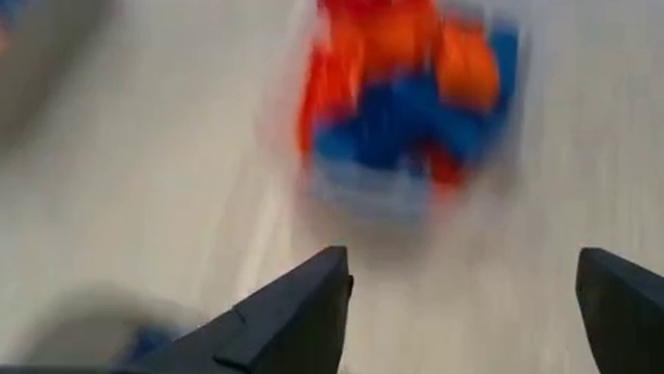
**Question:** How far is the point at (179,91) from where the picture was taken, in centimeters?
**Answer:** 37.6 cm

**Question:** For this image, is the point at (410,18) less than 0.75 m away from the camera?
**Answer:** yes

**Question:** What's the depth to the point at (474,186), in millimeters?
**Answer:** 330 mm

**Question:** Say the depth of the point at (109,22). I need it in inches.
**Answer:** 16.2 in

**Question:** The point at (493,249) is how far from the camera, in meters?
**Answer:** 0.309 m

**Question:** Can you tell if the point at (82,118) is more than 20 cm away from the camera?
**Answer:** yes

